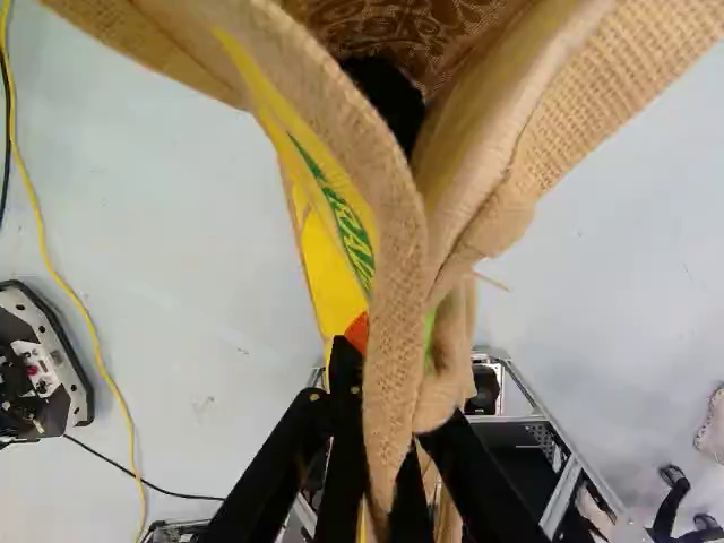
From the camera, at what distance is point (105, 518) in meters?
1.17

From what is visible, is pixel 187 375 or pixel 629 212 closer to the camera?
pixel 629 212

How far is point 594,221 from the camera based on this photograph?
2.338 ft

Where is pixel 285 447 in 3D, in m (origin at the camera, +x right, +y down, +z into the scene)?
(-0.033, 0.062, 0.101)

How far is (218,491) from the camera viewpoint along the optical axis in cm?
107.3

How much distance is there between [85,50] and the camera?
667 mm

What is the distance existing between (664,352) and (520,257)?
0.57 meters

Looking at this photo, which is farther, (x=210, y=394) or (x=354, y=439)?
(x=210, y=394)

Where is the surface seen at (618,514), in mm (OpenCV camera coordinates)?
(333, 315, 351)

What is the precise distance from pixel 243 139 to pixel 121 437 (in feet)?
3.99

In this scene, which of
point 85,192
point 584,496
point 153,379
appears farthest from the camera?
point 153,379

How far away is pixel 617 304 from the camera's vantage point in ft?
2.56

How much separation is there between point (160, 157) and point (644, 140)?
4.136 feet

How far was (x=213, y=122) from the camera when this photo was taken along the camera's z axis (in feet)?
2.30

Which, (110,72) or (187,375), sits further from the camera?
(187,375)

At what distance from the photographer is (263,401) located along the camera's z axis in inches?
37.26

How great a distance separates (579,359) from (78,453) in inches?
76.44

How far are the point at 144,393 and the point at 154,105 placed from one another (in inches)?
37.09

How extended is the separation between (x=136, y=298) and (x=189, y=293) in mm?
187

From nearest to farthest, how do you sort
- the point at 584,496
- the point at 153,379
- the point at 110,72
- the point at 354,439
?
the point at 354,439, the point at 584,496, the point at 110,72, the point at 153,379

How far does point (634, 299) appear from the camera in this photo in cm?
77.1

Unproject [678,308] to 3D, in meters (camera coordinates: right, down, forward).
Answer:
(0.901, 0.076, 0.773)

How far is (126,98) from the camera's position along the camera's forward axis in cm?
69.7
